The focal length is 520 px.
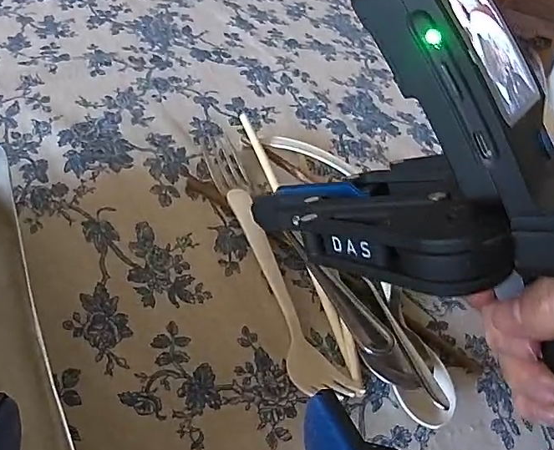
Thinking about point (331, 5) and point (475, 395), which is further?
point (331, 5)

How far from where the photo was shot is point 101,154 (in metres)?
0.314

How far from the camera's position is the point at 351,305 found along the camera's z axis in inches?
10.43

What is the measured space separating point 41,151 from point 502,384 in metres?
0.318

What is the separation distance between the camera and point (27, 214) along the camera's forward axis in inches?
10.46

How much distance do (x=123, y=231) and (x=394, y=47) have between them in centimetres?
18.0

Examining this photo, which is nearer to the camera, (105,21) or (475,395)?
(475,395)

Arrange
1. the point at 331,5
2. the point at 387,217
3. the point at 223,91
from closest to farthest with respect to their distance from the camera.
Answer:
the point at 387,217 < the point at 223,91 < the point at 331,5

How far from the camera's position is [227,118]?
1.238 ft

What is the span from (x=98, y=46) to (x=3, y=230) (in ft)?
0.775

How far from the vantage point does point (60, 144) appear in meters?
0.312

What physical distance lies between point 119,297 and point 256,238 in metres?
0.083

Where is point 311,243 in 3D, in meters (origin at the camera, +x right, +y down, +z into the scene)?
(0.013, 0.007, 0.199)

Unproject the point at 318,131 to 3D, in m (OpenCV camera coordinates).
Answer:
(0.034, -0.072, 0.394)

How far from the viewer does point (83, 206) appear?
280 millimetres

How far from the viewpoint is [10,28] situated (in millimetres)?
421

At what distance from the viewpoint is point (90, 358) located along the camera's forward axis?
216 millimetres

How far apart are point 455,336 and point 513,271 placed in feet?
0.442

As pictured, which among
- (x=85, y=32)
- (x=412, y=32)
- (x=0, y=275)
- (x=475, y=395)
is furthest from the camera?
(x=85, y=32)

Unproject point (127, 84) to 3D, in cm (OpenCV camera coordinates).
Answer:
(-11.4, -11.2, 38.2)

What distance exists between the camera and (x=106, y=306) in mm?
238

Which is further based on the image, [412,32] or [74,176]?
[74,176]

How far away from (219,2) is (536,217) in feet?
1.625
